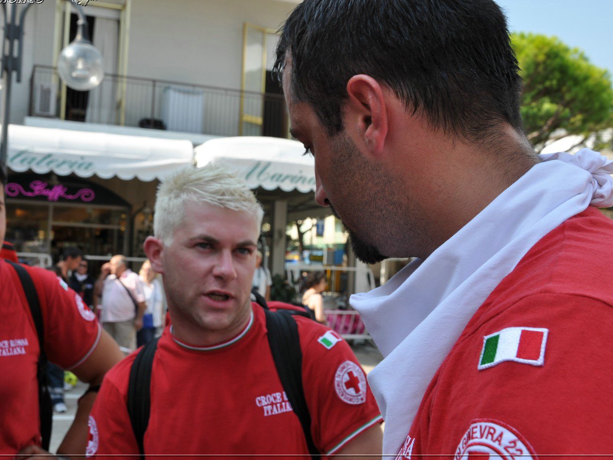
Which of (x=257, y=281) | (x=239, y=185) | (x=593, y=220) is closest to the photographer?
(x=593, y=220)

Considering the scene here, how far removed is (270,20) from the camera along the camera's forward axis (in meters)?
12.9

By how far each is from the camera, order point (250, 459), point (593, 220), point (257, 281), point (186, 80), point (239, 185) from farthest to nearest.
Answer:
point (186, 80) → point (257, 281) → point (239, 185) → point (250, 459) → point (593, 220)

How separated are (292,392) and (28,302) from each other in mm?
1241

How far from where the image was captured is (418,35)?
97cm

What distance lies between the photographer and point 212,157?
9.75 meters

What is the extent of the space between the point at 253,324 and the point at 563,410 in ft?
5.80

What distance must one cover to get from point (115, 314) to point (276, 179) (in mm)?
3425

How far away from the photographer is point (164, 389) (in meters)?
2.11

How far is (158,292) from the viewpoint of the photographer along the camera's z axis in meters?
8.62

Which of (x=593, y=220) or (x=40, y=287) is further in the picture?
(x=40, y=287)

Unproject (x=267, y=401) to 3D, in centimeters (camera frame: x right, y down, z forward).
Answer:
(-13, 60, 205)

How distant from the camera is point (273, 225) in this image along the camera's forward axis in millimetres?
13691

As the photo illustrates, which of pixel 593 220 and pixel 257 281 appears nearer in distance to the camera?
pixel 593 220

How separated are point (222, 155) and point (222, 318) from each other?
7.81m

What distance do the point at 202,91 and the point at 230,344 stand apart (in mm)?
11146

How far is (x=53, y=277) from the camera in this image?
2594 mm

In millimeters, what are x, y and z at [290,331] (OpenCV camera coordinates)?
(-62, 381, 2211)

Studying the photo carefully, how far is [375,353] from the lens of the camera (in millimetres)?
10638

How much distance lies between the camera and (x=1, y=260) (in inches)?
100

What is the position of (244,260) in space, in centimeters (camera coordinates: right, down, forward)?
(-25, 12, 237)

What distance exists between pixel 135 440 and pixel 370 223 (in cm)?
147

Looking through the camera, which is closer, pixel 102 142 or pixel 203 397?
pixel 203 397
